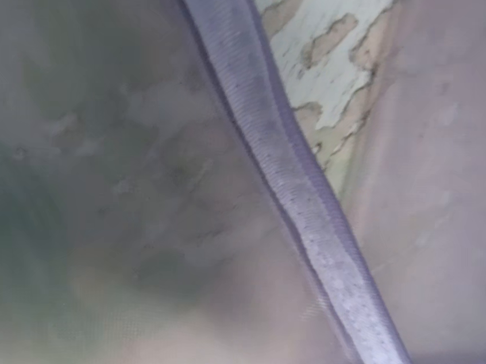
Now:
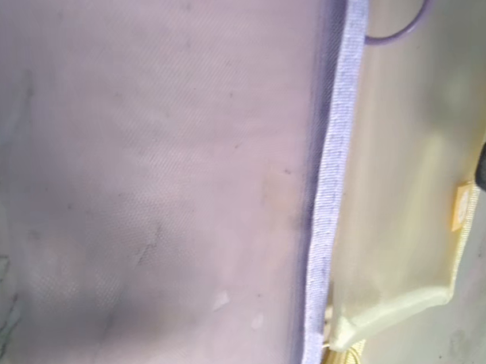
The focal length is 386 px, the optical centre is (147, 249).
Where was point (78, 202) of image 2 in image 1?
out of view
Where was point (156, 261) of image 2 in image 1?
out of view
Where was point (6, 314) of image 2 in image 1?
out of view
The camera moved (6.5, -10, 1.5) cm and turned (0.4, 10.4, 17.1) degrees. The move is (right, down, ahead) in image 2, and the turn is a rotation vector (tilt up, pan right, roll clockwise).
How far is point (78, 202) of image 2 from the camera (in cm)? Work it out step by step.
In image 1: out of view, so can't triangulate
Depth by eye ≈ 9.1 cm
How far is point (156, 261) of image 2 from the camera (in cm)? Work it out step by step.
In image 1: out of view, so can't triangulate
Depth by eye ≈ 10.8 cm
